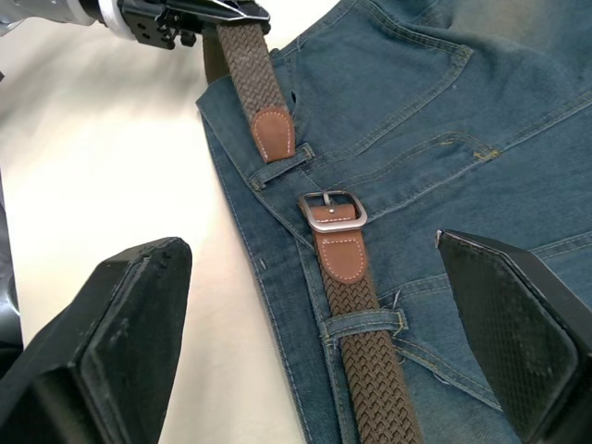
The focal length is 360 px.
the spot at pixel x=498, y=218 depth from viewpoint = 26 cm
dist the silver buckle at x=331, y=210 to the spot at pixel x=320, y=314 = 7 cm
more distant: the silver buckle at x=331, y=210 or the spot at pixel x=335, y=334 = the silver buckle at x=331, y=210
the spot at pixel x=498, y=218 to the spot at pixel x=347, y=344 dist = 15 cm
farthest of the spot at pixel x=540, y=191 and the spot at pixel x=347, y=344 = the spot at pixel x=540, y=191
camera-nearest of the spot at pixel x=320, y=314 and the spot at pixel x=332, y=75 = the spot at pixel x=320, y=314
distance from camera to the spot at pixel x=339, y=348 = 20 cm
